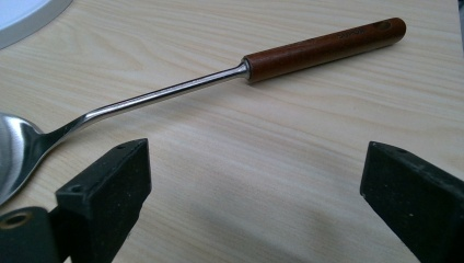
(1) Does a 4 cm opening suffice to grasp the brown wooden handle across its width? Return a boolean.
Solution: True
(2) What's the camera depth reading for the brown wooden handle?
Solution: 15 cm.
